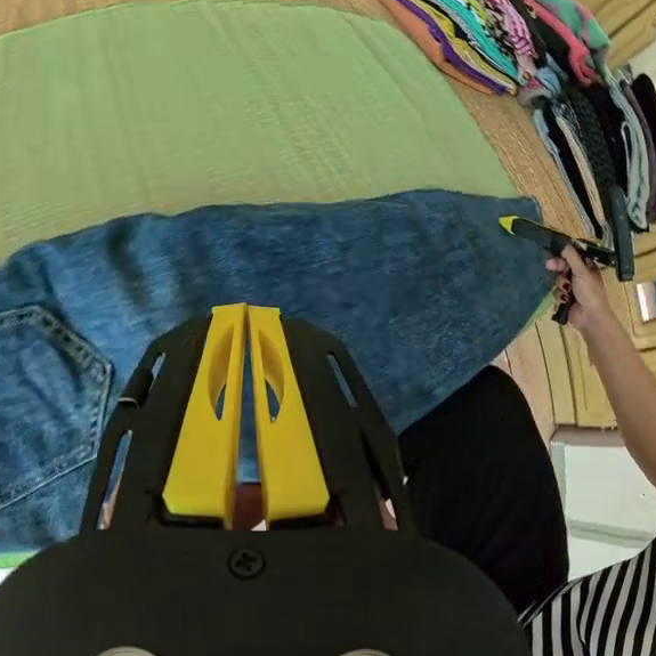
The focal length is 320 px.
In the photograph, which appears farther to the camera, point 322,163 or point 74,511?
point 322,163

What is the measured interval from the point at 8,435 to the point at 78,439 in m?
0.086

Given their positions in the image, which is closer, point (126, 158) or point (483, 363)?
point (126, 158)

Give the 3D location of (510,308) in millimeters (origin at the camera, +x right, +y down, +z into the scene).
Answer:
(359, -35, 588)

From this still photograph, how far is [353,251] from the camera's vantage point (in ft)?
1.427

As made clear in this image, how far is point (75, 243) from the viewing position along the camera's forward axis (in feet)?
0.822

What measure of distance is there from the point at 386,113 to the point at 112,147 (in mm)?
531

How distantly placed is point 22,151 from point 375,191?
574 millimetres

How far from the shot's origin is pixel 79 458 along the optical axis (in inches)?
10.01

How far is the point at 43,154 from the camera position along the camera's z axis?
291 mm

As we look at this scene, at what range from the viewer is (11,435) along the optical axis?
0.218 metres

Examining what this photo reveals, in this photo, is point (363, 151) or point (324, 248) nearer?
point (324, 248)

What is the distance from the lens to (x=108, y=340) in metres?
0.289

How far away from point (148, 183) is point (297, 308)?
0.268 metres

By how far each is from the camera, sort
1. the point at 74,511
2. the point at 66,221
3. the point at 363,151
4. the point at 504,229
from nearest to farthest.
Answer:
the point at 74,511
the point at 66,221
the point at 363,151
the point at 504,229

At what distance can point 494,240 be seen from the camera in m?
0.623

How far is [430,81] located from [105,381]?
994 mm

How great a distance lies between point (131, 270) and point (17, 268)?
0.430 feet

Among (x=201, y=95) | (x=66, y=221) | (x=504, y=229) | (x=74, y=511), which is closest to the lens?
(x=74, y=511)

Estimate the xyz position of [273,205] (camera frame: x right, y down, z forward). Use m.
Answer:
(-0.068, -0.162, 0.405)

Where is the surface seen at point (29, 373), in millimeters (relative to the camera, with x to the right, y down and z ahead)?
(-313, 53, 239)

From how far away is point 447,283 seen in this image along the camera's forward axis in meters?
0.506

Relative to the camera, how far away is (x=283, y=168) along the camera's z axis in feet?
1.498
